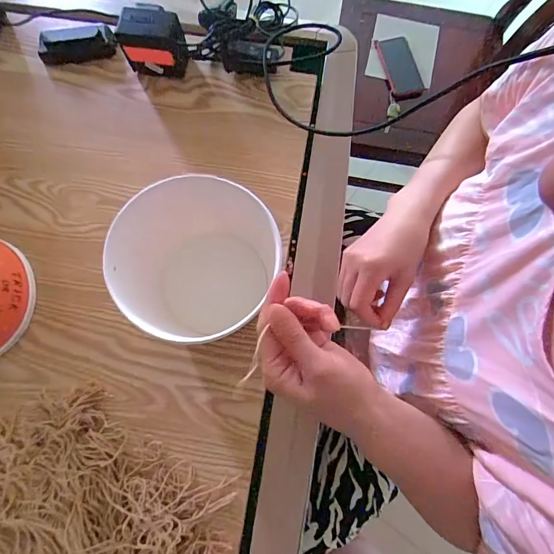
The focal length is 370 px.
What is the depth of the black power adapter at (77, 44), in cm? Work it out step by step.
Opposite edges: (37, 51), (116, 41)
Physical size ≈ 11.8 cm
Size in pixels = √((116 - 37)² + (51 - 41)²) = 80 px
Distance = focal length · physical size / size in pixels = 370 · 11.8 / 80 = 54.6 cm
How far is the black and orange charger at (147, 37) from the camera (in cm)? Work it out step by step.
Opposite edges: (151, 5), (151, 75)
Physical size ≈ 9.6 cm
Size in pixels = 75 - 5 = 70 px
Distance = focal length · physical size / size in pixels = 370 · 9.6 / 70 = 50.7 cm
